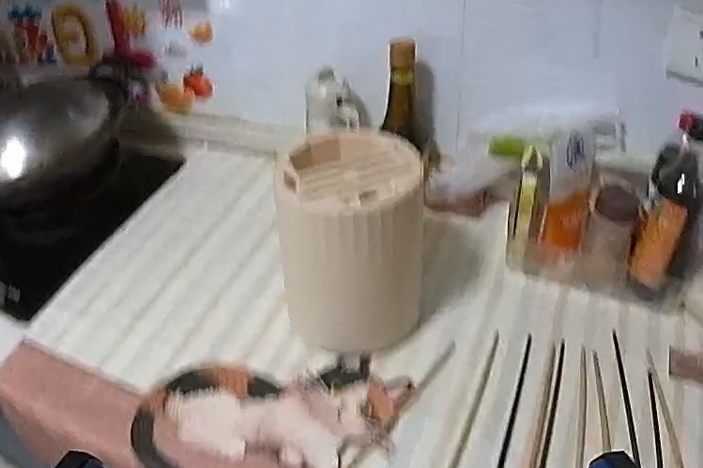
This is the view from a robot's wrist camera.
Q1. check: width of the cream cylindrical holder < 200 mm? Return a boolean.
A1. True

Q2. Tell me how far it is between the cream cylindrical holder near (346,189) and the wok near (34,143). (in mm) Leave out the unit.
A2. 508

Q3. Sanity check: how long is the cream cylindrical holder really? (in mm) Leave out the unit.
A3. 232

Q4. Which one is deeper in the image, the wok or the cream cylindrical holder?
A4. wok

